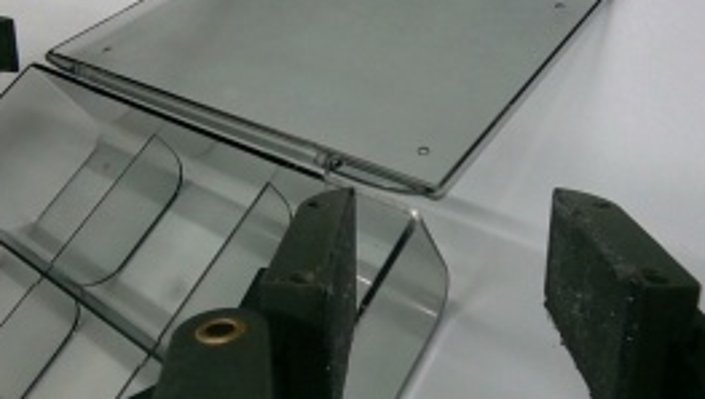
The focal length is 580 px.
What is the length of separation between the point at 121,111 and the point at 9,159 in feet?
0.176

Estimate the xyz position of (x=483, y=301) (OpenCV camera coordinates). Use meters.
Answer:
(0.038, 0.029, 0.165)

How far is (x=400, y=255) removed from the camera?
0.132 meters

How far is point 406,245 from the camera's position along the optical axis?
0.133 meters

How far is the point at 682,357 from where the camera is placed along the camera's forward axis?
0.206 feet

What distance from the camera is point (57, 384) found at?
0.678 feet

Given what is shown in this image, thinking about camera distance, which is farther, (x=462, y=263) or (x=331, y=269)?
(x=462, y=263)

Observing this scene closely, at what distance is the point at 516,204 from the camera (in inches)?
6.94

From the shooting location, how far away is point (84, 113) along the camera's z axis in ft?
0.840

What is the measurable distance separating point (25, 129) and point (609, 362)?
9.39 inches

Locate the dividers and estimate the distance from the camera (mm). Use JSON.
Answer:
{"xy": [105, 239], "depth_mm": 235}

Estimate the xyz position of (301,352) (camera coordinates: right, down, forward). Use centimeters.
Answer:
(-0.6, 1.9, 7.4)

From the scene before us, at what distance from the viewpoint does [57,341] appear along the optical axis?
8.50 inches

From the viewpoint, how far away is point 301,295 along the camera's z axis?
73mm

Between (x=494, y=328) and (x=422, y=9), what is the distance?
0.134 meters

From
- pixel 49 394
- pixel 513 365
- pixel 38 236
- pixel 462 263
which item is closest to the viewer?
pixel 513 365

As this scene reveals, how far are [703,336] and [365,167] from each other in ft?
0.310
